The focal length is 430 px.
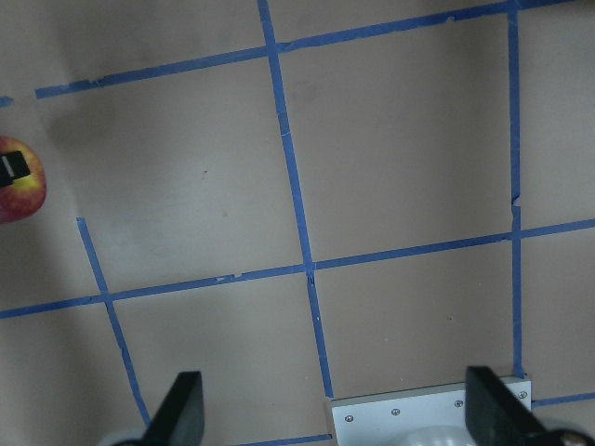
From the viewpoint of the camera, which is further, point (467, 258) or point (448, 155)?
point (467, 258)

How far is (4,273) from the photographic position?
506 mm

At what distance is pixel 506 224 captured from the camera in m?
0.480

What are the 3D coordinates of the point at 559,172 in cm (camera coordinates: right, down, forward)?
(27.8, -5.4, 46.1)

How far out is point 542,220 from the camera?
47.8 centimetres

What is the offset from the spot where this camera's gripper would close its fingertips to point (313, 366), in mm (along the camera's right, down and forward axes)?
(6, 122, 380)

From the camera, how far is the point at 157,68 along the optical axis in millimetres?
433

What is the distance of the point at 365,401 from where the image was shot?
0.546 meters

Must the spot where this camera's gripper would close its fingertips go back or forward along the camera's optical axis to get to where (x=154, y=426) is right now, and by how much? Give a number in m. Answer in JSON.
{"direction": "back", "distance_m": 0.048}

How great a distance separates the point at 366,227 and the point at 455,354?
0.202 metres

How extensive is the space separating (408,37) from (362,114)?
85mm

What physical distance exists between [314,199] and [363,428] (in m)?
0.309

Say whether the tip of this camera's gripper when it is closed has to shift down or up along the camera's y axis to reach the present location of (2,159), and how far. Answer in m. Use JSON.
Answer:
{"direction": "up", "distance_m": 0.109}

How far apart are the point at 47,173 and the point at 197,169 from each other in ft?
0.537

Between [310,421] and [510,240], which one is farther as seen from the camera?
[310,421]

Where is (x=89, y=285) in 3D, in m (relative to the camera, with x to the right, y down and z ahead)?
(-0.247, 0.074, 0.509)

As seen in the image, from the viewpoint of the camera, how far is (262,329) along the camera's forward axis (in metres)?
0.525

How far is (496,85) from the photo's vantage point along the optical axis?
434mm

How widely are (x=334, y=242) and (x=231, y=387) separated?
23.5 cm

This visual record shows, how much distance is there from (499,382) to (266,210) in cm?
36.5

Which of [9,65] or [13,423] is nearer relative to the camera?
[9,65]

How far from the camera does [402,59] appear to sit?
1.403 ft

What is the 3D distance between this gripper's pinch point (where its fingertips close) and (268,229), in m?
0.332

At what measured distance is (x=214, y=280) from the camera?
505mm

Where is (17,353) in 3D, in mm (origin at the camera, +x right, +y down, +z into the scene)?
(-355, 164, 541)
